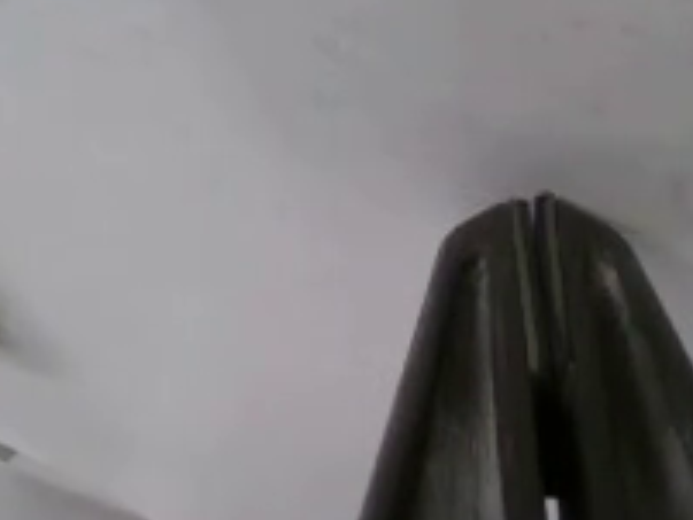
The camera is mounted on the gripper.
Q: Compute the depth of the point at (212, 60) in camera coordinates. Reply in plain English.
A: 14.2 centimetres from the camera.
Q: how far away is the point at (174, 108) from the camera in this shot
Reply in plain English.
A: It's 15.8 centimetres away.
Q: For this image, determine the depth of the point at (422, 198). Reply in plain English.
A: It's 15.0 centimetres away.
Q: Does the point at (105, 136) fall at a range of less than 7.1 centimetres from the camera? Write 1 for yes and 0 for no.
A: 0
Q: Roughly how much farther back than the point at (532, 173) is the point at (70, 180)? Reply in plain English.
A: The point at (70, 180) is 6.2 centimetres farther back.
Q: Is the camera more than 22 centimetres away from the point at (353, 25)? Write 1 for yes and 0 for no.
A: 0
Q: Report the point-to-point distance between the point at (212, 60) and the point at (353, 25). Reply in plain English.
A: Close to 2.5 centimetres.
